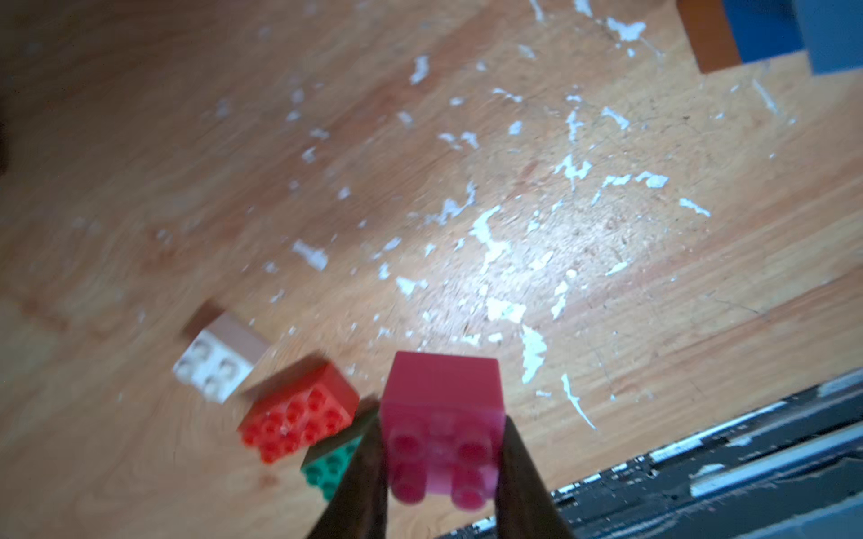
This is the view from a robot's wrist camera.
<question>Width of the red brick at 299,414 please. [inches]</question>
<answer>approx. 1.4 in</answer>
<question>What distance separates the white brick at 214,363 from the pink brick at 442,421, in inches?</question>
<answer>approx. 5.7 in</answer>
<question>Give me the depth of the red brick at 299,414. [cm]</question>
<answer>approx. 17.3 cm</answer>
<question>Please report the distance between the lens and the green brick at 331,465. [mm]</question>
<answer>approx. 188 mm</answer>
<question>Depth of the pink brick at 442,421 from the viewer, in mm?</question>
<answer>approx. 81 mm</answer>
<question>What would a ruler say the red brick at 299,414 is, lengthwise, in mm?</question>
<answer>approx. 69 mm</answer>
